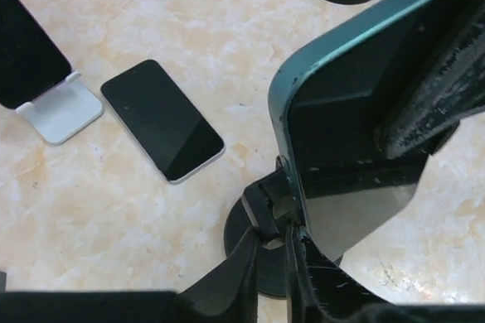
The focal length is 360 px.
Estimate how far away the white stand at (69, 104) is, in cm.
36.5
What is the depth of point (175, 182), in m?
0.355
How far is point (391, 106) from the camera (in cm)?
10.7
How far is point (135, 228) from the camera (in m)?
0.338
